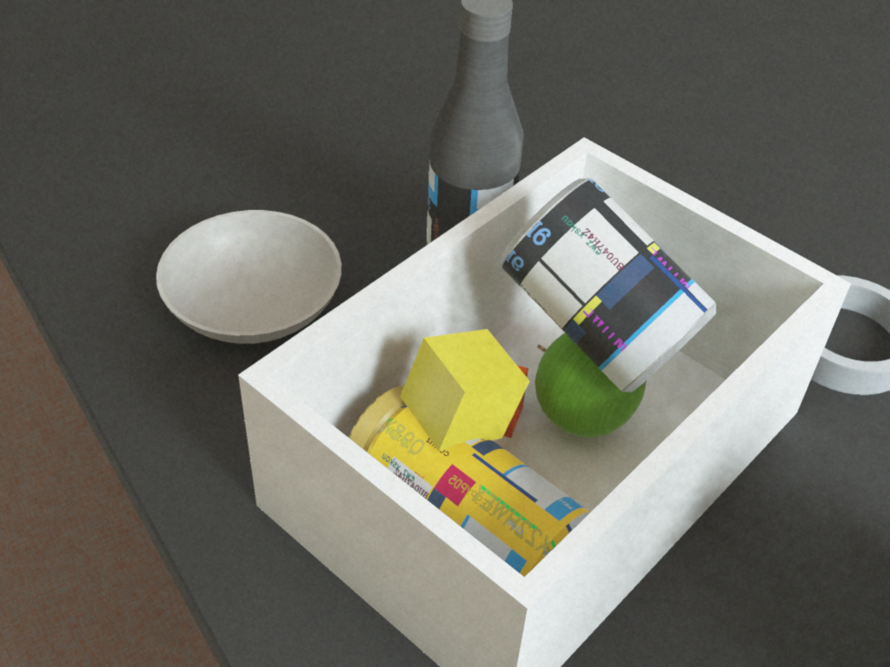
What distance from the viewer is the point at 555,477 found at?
70.1 centimetres

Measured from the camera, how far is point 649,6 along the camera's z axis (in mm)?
1108

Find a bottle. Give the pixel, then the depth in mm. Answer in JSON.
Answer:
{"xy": [474, 122], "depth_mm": 690}

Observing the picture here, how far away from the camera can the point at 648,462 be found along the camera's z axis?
56.5cm

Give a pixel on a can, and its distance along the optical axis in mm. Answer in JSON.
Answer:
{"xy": [607, 283], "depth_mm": 619}

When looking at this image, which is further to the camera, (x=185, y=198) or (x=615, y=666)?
(x=185, y=198)

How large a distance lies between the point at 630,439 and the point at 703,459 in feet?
0.37

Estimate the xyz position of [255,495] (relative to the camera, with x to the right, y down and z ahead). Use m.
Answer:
(-0.114, 0.097, 0.673)

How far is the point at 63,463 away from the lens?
170.8 cm

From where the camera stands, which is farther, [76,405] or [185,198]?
[76,405]

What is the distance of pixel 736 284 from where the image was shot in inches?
28.00

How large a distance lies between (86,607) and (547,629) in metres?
1.15

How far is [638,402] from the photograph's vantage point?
2.290ft

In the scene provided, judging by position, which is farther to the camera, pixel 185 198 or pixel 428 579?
pixel 185 198

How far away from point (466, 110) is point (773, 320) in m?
0.23

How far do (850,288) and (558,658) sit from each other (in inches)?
14.64

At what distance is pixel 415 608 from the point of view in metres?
0.59

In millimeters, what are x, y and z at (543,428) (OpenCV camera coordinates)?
(64, 62, 728)

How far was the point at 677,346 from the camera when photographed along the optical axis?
61.4 cm
